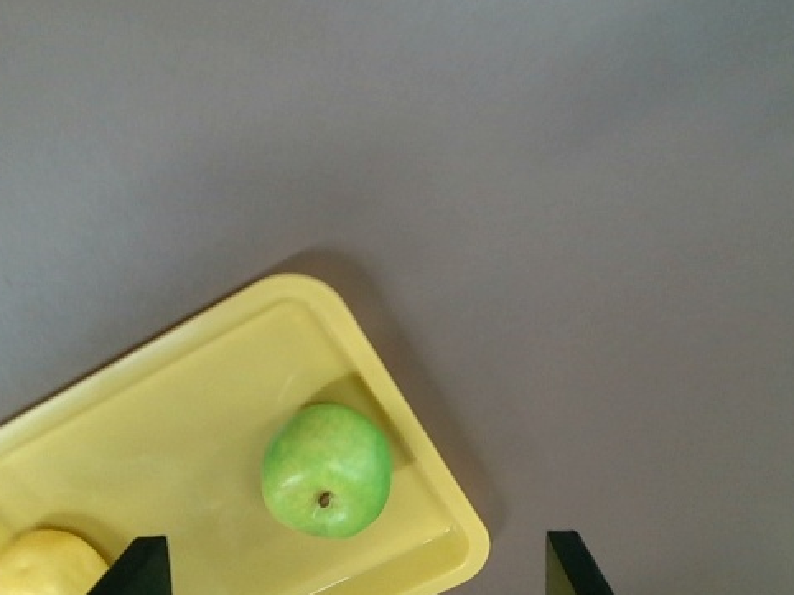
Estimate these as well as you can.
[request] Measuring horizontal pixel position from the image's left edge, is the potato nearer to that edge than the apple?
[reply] yes
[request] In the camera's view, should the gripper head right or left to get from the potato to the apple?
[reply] right
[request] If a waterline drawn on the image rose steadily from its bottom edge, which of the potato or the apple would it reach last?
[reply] the apple
